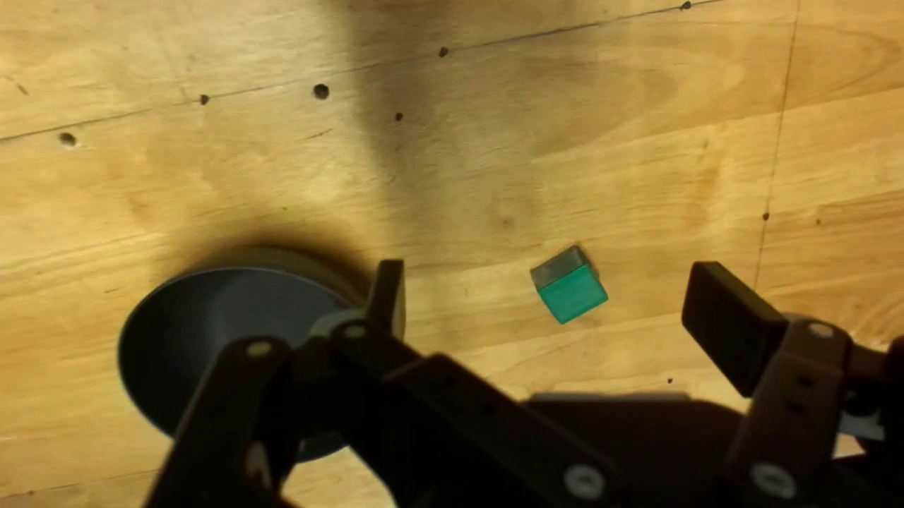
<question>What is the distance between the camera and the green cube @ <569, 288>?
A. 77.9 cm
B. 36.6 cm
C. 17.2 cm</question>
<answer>B. 36.6 cm</answer>
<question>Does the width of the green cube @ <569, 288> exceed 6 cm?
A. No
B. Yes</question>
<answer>A. No</answer>
